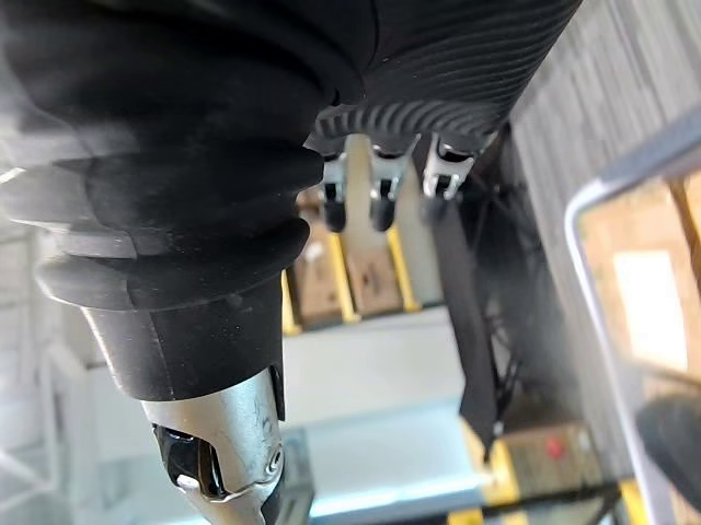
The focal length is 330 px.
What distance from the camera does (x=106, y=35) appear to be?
3.8cm

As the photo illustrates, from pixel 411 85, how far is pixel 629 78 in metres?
1.14

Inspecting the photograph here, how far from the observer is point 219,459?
3.33 inches

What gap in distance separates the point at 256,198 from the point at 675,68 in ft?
3.62

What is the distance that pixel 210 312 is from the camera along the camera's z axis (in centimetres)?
7.0

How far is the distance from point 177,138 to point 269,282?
3.5 centimetres

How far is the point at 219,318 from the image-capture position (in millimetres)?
71

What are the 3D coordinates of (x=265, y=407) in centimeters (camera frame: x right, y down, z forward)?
(-2.0, 3.4, 8.6)

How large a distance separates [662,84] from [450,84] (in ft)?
3.53

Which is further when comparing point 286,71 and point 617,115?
point 617,115

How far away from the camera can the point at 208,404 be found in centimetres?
7.8

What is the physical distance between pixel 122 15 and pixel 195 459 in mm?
90

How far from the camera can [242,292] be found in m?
0.07

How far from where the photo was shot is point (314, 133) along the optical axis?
3.52 inches

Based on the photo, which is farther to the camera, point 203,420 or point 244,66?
point 203,420

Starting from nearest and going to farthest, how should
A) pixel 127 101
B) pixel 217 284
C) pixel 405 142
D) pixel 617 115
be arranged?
pixel 127 101, pixel 217 284, pixel 405 142, pixel 617 115

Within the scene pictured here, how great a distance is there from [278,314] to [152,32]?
58 mm

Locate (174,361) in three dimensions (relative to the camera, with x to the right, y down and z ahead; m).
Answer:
(-0.037, 0.019, 0.072)

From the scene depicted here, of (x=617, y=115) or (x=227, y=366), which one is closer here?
(x=227, y=366)

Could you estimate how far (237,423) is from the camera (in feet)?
0.27

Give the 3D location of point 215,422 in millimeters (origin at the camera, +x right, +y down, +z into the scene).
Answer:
(-31, 36, 81)

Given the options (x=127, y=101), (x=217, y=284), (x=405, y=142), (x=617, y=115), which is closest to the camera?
(x=127, y=101)

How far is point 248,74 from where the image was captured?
48 mm
